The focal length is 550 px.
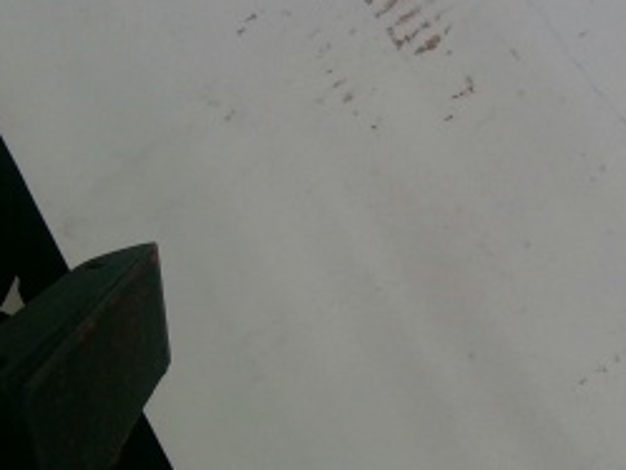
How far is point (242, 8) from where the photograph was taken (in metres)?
0.325

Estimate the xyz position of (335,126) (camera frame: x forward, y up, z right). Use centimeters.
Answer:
(30.6, 6.1, 1.3)

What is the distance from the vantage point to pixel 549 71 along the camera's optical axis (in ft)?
0.950

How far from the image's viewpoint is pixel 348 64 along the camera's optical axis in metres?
0.310

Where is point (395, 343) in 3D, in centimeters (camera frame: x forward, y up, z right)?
(28.6, -5.7, 4.4)

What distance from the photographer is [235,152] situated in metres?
0.314

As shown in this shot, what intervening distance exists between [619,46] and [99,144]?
11.80 inches

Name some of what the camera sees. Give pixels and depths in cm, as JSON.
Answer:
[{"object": "stained mat", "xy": [395, 245], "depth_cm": 29.2}]

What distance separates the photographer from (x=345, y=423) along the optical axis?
0.936ft

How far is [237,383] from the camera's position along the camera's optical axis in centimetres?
29.8

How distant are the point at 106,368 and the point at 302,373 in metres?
0.223

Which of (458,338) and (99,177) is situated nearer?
(458,338)

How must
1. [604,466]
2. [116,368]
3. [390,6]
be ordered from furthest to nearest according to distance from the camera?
[390,6], [604,466], [116,368]

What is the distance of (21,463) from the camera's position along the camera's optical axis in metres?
0.061

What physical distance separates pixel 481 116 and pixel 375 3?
9.0 centimetres

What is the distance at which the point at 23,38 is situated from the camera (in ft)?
1.141

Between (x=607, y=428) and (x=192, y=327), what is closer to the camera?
(x=607, y=428)

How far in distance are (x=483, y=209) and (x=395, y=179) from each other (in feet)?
0.164
